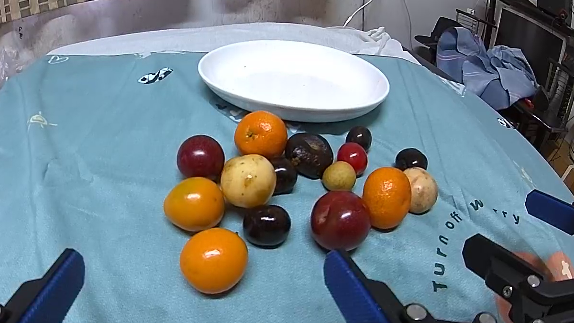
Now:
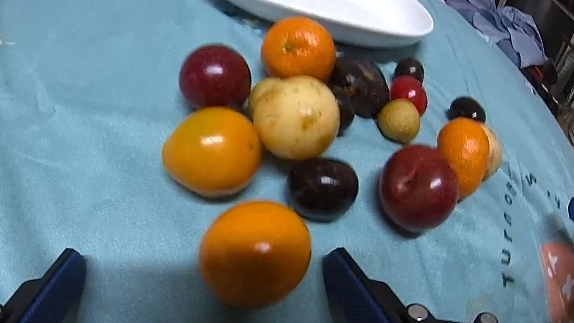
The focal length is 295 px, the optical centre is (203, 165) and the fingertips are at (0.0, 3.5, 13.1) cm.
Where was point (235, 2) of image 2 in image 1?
[224, 98]
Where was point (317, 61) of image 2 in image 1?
[269, 143]
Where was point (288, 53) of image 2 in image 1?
[249, 138]
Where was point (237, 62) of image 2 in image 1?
[213, 147]
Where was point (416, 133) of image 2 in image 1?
[352, 185]
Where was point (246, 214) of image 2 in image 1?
[203, 238]
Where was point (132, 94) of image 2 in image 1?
[147, 170]
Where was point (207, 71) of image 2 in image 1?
[193, 154]
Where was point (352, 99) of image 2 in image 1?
[297, 166]
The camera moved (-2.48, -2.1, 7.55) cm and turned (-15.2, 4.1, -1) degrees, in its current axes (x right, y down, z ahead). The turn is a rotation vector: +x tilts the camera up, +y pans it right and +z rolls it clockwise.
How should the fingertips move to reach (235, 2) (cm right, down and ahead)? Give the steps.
Same point in image 1: (224, 98)
Lens distortion: too large to triangulate
Depth ≈ 22.0 cm
Right of the camera ≈ 2.7 cm
Down from the camera ≈ -13.7 cm
Offset = (right, down, depth) − fingertips = (2.7, -13.7, 22.0) − (0.0, 3.5, 13.1) = (2.7, -17.2, 8.9) cm
Is that point where the fingertips would close? no
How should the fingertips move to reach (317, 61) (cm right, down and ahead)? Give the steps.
Same point in image 1: (269, 143)
Lens distortion: too large to triangulate
Depth ≈ 14.8 cm
Right of the camera ≈ 6.3 cm
Down from the camera ≈ -5.8 cm
Offset = (right, down, depth) − fingertips = (6.3, -5.8, 14.8) − (0.0, 3.5, 13.1) = (6.3, -9.3, 1.7) cm
Is that point where the fingertips would close? no
